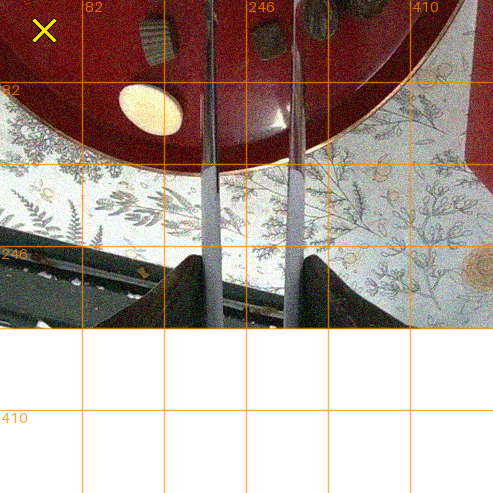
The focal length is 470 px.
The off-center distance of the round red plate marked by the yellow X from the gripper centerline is 126mm left.
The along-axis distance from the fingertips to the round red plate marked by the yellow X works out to 178mm.
